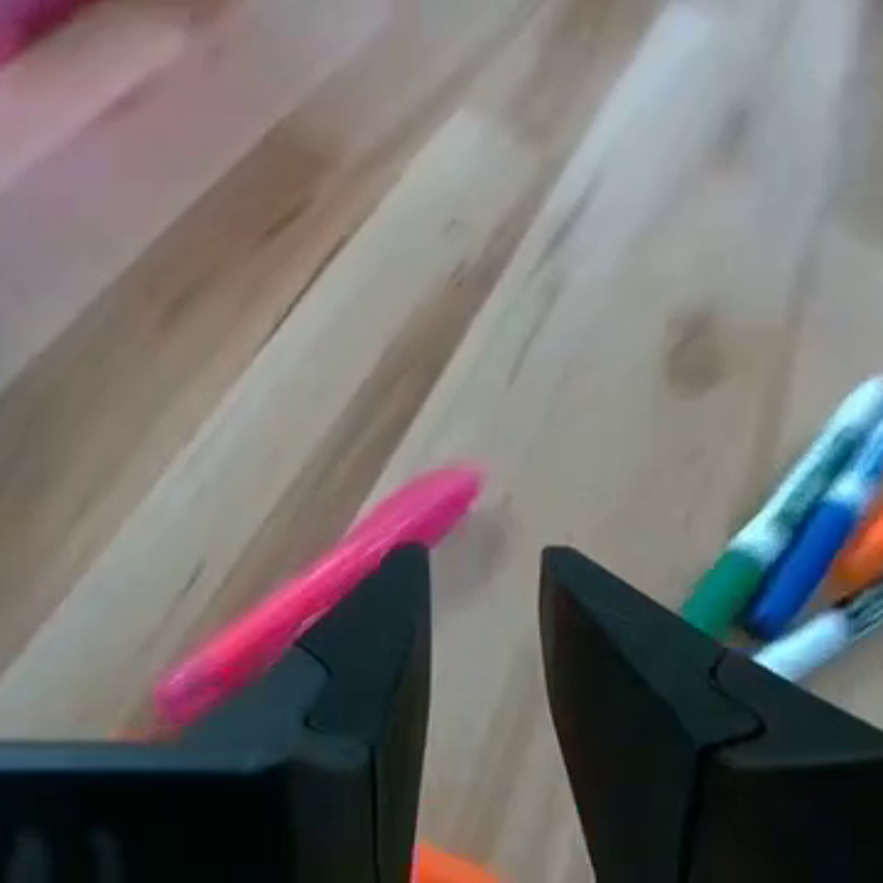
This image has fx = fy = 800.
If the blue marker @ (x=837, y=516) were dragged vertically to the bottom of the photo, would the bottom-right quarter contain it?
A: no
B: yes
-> B
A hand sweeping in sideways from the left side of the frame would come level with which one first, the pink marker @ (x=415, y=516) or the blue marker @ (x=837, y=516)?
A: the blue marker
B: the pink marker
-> B
